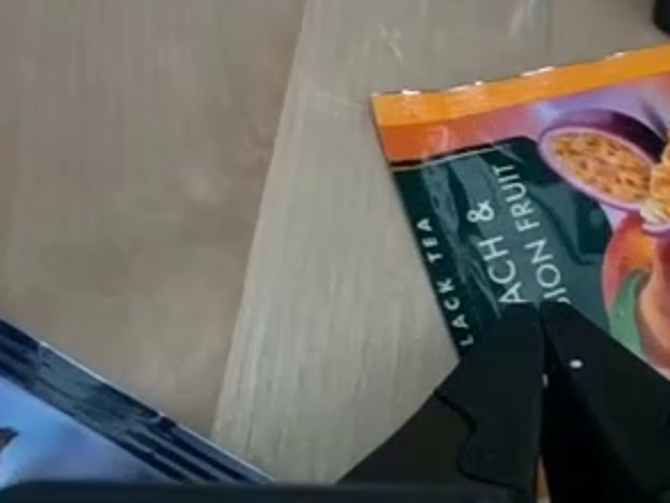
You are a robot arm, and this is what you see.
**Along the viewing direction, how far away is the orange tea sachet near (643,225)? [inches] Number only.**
4.7

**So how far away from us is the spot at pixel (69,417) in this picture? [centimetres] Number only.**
9.1

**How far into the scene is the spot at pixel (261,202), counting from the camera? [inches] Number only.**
4.3

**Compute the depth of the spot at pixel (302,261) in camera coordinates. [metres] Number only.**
0.107

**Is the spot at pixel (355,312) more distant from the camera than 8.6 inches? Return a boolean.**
False

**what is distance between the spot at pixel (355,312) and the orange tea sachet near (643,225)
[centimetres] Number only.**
5.3

